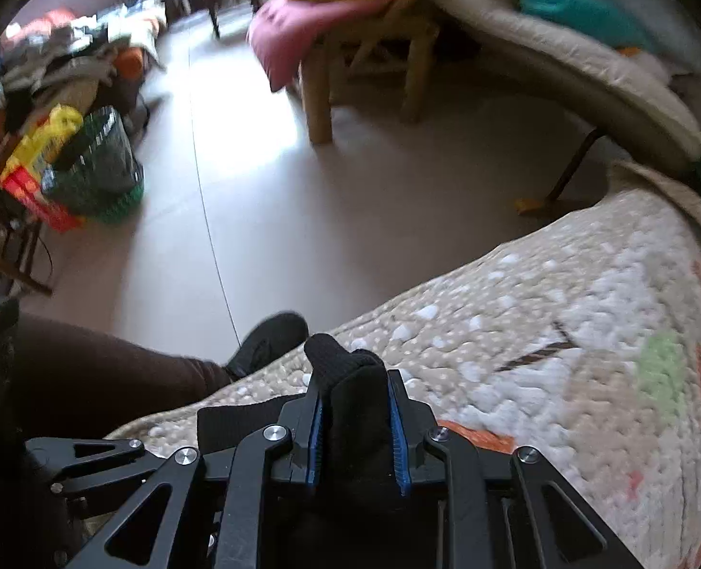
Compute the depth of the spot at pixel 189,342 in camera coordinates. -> Roughly 50.0 cm.
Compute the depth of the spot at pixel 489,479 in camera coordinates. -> Roughly 5.9 cm.
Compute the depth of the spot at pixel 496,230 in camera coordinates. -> Roughly 56.4 cm.
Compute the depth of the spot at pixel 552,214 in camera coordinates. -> Roughly 50.1 cm.
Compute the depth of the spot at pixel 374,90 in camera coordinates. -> Roughly 72.4 cm.
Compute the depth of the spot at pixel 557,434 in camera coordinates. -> Roughly 12.5 cm.
